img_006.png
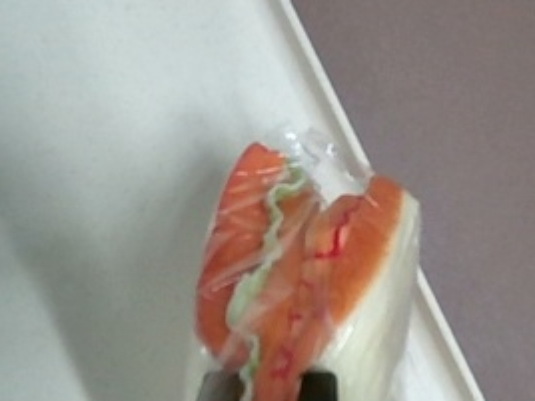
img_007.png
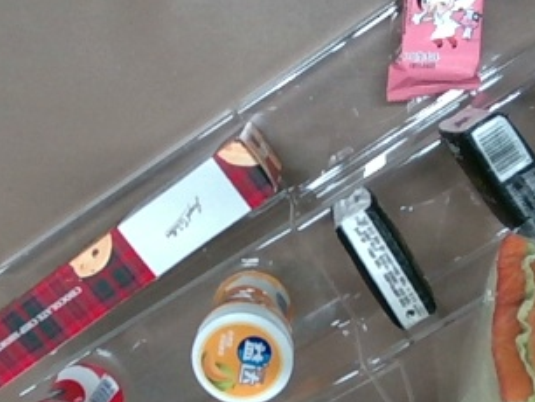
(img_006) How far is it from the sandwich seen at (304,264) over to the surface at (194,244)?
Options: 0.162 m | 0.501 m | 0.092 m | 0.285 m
0.092 m
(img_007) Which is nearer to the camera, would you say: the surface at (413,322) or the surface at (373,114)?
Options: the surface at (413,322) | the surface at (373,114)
the surface at (413,322)
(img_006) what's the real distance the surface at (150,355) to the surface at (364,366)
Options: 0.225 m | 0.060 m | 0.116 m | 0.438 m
0.116 m
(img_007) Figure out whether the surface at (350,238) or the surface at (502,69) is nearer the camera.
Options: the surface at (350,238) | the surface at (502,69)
the surface at (350,238)
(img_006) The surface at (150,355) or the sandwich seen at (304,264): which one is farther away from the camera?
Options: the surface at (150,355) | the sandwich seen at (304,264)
the surface at (150,355)
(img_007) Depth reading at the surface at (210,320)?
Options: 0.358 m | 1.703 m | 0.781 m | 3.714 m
0.358 m
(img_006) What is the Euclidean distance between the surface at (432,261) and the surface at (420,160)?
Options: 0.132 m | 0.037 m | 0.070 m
0.037 m
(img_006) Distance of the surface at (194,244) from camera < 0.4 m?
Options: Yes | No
Yes
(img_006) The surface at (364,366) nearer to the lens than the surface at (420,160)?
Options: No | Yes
Yes
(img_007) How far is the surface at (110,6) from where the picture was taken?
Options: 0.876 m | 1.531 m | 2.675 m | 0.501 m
0.501 m
